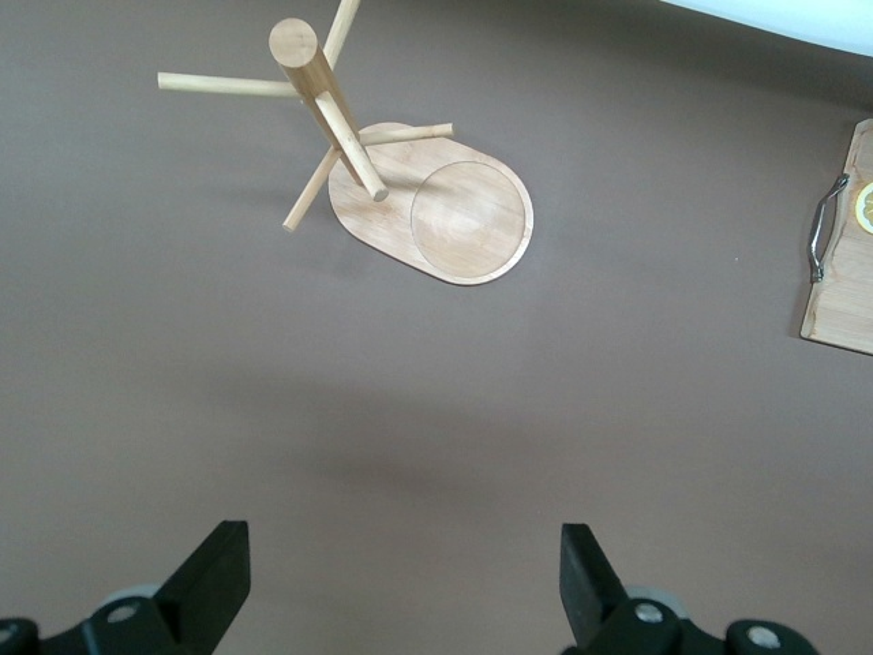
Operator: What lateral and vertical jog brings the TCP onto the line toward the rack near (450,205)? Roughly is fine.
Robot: The alignment correction needed for the rack near (450,205) in the gripper frame is 0.02 m right and 0.16 m up.
